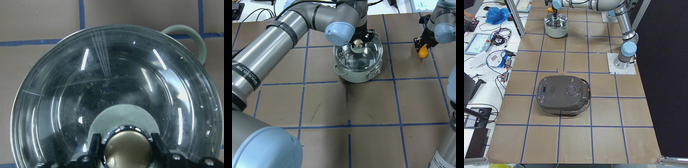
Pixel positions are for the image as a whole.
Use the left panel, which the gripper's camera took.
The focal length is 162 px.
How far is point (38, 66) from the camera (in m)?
0.18
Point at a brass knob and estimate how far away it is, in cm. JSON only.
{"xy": [127, 148], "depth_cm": 12.8}
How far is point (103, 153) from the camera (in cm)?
12.9
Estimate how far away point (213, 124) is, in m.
0.18
